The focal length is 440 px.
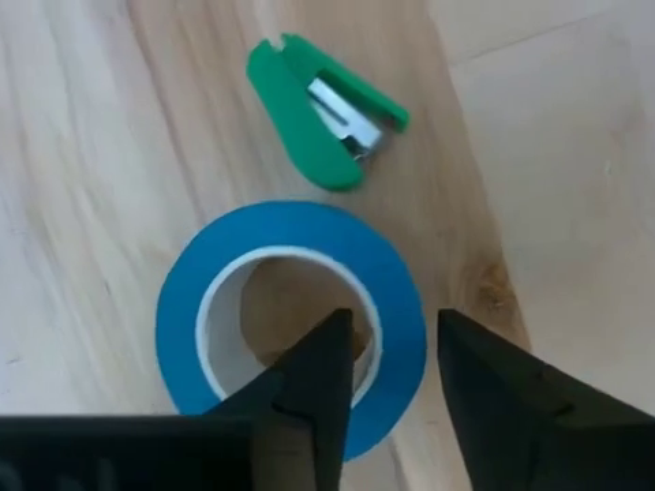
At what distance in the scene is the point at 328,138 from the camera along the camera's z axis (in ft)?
0.34

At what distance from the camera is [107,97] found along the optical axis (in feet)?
0.42

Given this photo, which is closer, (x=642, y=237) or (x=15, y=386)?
(x=642, y=237)

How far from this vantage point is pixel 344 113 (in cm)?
10.3

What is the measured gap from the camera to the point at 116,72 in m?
0.13

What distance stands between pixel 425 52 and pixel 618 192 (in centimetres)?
6.2

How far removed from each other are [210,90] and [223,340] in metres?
0.07

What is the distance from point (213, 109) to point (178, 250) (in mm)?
40

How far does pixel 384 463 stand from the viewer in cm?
12.3

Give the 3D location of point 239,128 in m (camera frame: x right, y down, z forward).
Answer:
(-0.024, -0.032, 0.122)

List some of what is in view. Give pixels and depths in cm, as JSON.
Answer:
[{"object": "blue tape roll", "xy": [289, 321], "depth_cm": 12.4}, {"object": "green staple remover", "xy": [325, 115], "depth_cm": 10.3}]

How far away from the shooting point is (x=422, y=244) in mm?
117

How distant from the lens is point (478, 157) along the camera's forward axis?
0.11 m

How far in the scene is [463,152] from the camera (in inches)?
4.50

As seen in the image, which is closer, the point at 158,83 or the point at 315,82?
the point at 315,82

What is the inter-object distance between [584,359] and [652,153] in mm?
57

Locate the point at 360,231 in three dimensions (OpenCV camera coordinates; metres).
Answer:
(0.007, -0.003, 0.096)
